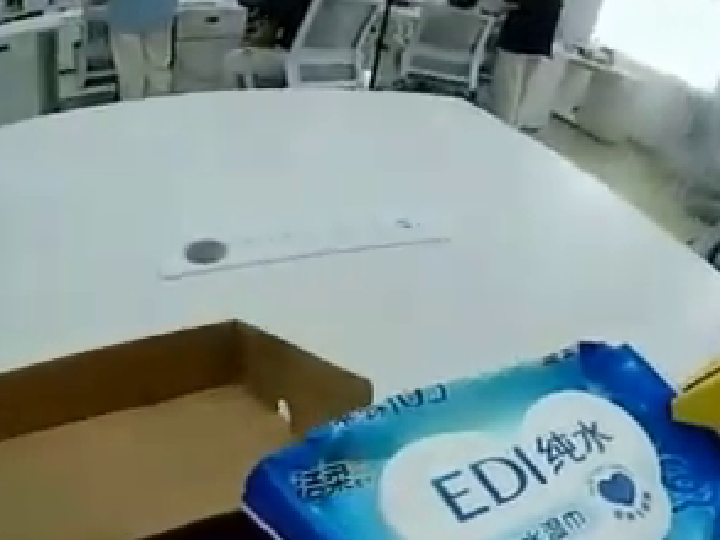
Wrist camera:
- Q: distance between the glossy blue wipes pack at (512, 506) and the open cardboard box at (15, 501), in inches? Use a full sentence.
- The glossy blue wipes pack at (512, 506) and the open cardboard box at (15, 501) sit about 8.2 inches from each other.
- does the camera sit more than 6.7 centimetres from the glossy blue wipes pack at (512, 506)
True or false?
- True
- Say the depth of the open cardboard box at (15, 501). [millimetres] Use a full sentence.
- Measured from the camera, the open cardboard box at (15, 501) is 178 millimetres away.
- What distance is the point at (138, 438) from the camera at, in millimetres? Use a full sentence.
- The distance from the camera to the point at (138, 438) is 242 millimetres.
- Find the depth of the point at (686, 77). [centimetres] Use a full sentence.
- Along the camera's viewing axis, the point at (686, 77) is 360.5 centimetres out.
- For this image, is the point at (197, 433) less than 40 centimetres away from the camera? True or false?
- True
